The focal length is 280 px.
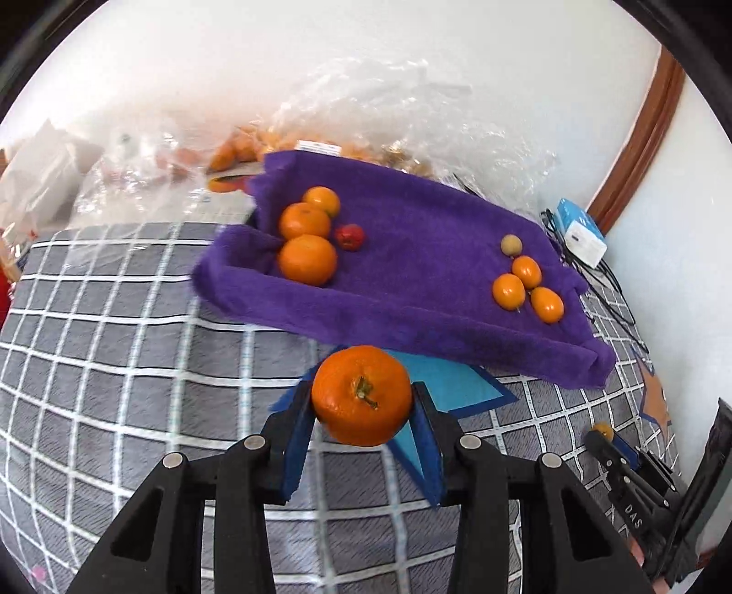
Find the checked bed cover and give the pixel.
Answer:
(114, 366)

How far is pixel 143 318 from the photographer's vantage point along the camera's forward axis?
0.509ft

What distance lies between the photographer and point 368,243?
0.24 m

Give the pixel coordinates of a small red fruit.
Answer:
(350, 236)

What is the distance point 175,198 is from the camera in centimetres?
20.5

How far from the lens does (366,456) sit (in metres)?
0.14

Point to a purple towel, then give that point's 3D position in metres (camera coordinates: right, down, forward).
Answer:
(411,283), at (0.041, -0.027, 0.226)

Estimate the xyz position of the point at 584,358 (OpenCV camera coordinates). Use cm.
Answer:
(19.6, 3.6, 18.8)

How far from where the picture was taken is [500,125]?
30.2 centimetres

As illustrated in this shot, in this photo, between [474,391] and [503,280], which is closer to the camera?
[474,391]

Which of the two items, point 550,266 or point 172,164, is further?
point 550,266

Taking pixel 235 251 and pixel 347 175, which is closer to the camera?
pixel 235 251

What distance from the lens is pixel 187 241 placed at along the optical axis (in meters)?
0.20

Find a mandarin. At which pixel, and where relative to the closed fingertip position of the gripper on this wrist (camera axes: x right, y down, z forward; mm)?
[361, 395], offset (0, -8, -37)

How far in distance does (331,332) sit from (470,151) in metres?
0.34

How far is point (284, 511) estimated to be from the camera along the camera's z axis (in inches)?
4.52

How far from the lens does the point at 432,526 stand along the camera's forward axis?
0.12m

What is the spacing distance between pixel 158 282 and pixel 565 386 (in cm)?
35.6

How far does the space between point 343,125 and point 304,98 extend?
0.07m

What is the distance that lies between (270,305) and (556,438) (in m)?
0.24

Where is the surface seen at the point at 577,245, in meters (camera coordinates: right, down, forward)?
(0.375, -0.124, 0.373)
